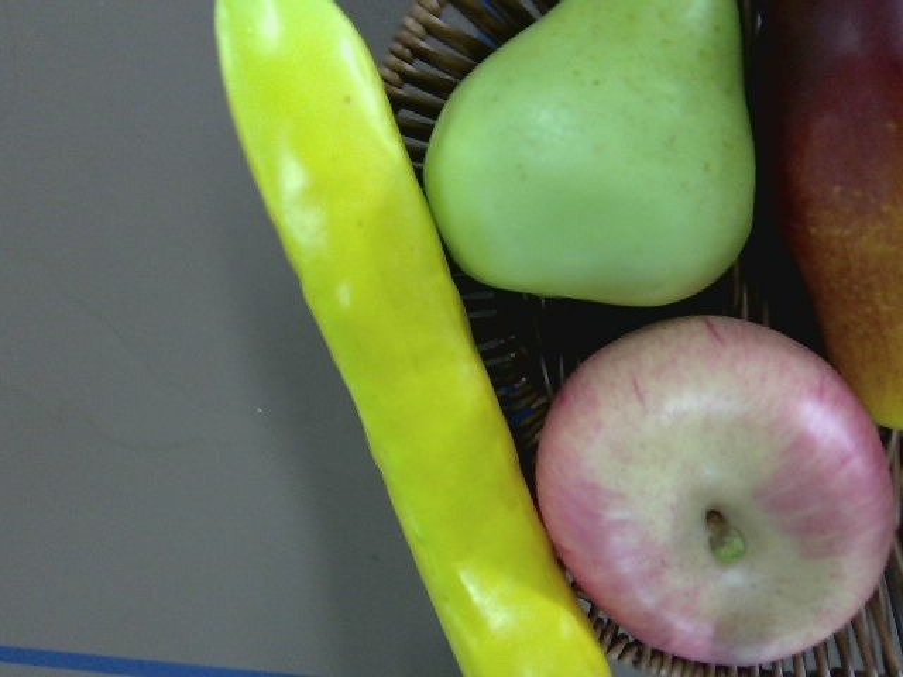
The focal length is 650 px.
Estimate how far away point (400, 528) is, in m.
0.254
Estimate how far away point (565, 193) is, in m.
0.136
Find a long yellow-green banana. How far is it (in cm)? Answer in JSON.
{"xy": [397, 382], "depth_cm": 15.4}
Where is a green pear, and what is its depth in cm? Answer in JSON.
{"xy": [593, 157], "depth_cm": 13.2}
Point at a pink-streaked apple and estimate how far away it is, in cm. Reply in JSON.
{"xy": [706, 494], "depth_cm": 14.1}
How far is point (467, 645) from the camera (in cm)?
16.4
